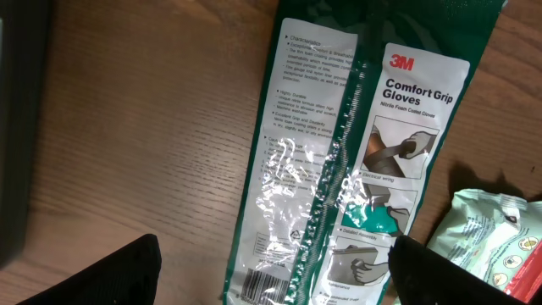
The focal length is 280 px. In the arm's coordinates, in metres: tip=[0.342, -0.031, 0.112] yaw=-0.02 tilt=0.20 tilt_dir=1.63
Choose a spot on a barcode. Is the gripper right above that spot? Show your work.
Barcode: at (264, 291)
Where the gripper would land: (274, 161)
Offset right in the picture ≈ -0.008 m
Offset up in the picture ≈ -0.113 m
Picture right, in the arm's axes = (cos(yaw), sin(yaw)) = (cos(-0.02), sin(-0.02)) = (1.000, -0.020)
Picture up, in the arm's axes = (-sin(yaw), cos(yaw)) = (0.020, 1.000)
Move = offset right × picture right + offset up × picture up = -0.008 × (1.000, -0.020) + (-0.113) × (0.020, 1.000) = (-0.010, -0.113) m
Goal = tip + move = (0.342, -0.031) + (-0.010, -0.113) = (0.332, -0.144) m
Distance to move = √((-0.010)² + (-0.113)²) = 0.113 m
Lined up (within 0.02 m)? 0.113 ≥ 0.02, so no
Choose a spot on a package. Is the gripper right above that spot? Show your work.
Package: at (373, 60)
Where the gripper would land: (274, 161)
Offset right in the picture ≈ 0.065 m
Offset up in the picture ≈ 0.070 m
Picture right, in the arm's axes = (cos(yaw), sin(yaw)) = (cos(-0.02), sin(-0.02)) = (1.000, -0.020)
Picture up, in the arm's axes = (-sin(yaw), cos(yaw)) = (0.020, 1.000)
Move = offset right × picture right + offset up × picture up = 0.065 × (1.000, -0.020) + 0.070 × (0.020, 1.000) = (0.066, 0.069) m
Goal = tip + move = (0.342, -0.031) + (0.066, 0.069) = (0.408, 0.038) m
Distance to move = √(0.066² + 0.069²) = 0.095 m
Lined up (within 0.02 m)? 0.095 ≥ 0.02, so no
